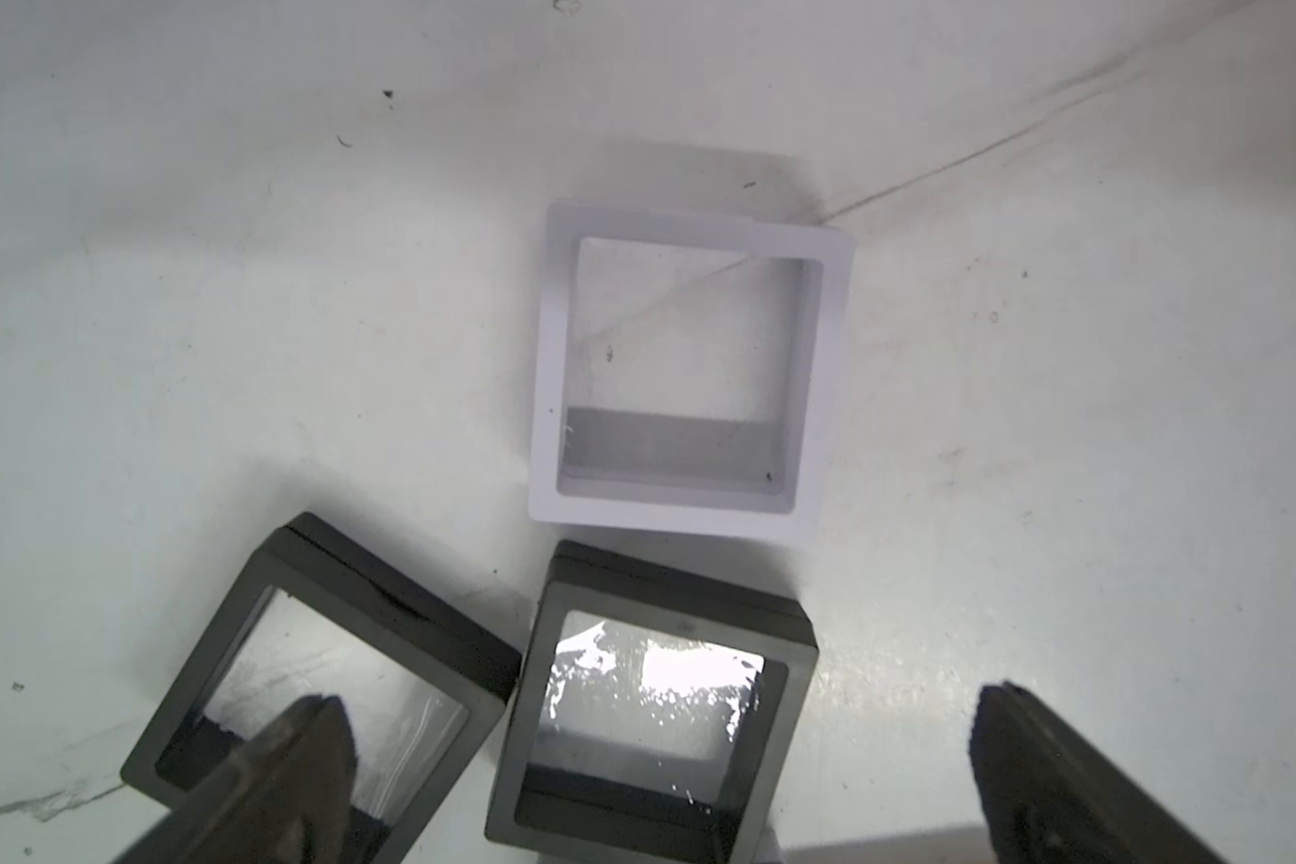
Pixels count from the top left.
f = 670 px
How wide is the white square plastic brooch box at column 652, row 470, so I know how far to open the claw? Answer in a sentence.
I'd put it at 7.0 centimeters.
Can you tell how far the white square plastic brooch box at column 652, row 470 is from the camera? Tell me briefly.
Maybe 17.1 centimeters.
